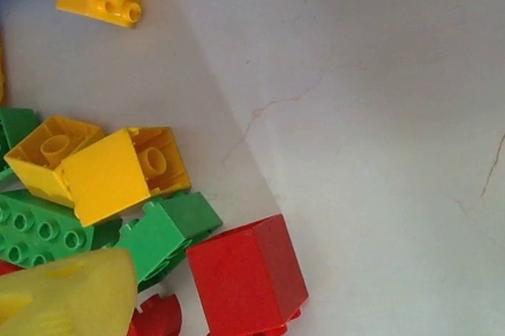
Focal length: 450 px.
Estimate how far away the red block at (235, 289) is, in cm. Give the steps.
Real size ≈ 4.2 cm
Endpoints: (201, 300), (299, 269)
Apparent size = √((299 − 201)² + (300 − 269)²) = 103 px
Depth = focal length × real size / apparent size = 450 × 4.2 / 103 = 18.3 cm
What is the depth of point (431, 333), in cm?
18.3
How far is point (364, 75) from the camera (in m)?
0.19
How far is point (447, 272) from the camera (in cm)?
18.2
